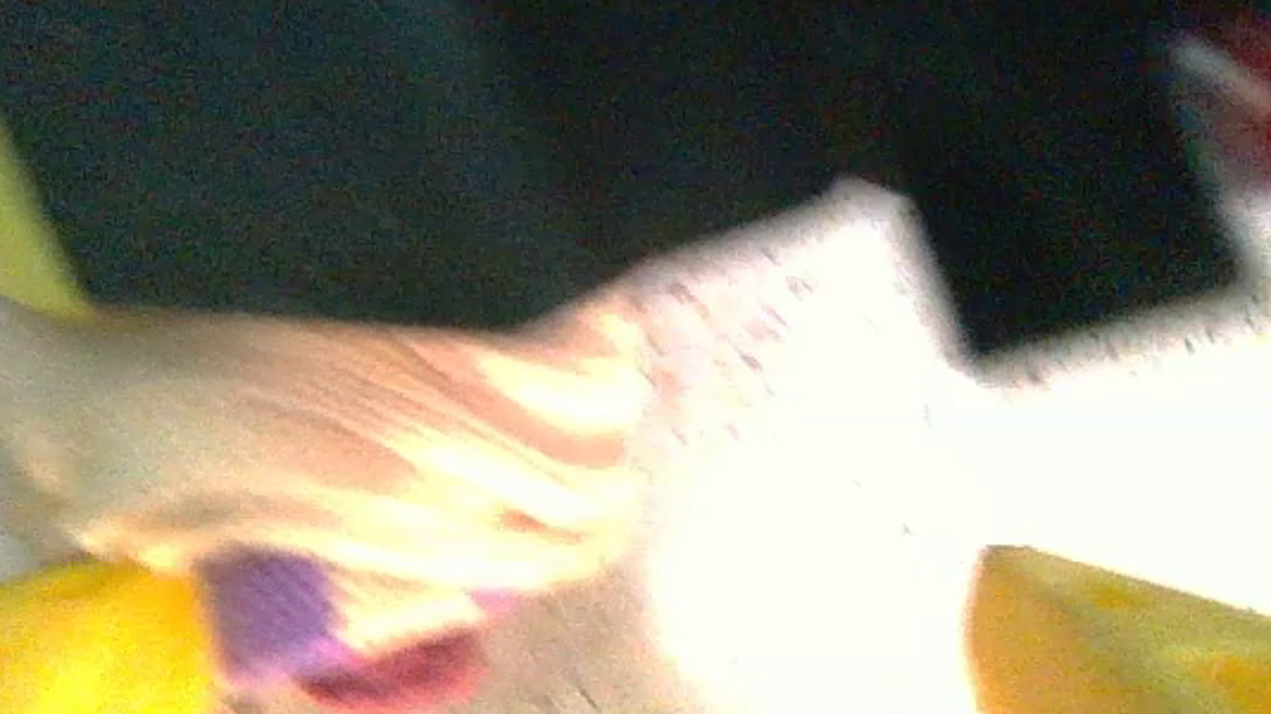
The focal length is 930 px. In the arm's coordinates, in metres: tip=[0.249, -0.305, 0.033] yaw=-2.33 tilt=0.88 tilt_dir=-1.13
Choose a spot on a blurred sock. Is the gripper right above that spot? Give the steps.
Blurred sock: at (362, 448)
Going straight down, the gripper lands at: (514, 591)
Offset right in the picture ≈ -0.026 m
Offset up in the picture ≈ 0.011 m
Picture right, in the arm's axes = (cos(yaw), sin(yaw)) = (cos(-2.33), sin(-2.33)) = (-0.688, -0.725)
Picture up, in the arm's axes = (-sin(yaw), cos(yaw)) = (0.725, -0.688)
Move = offset right × picture right + offset up × picture up = -0.026 × (-0.688, -0.725) + 0.011 × (0.725, -0.688) = (0.026, 0.011) m
Target = tip + move = (0.249, -0.305) + (0.026, 0.011) = (0.275, -0.294) m
Distance to move = √(0.026² + 0.011²) = 0.028 m
Lined up (within 0.02 m)? 0.028 ≥ 0.02, so no
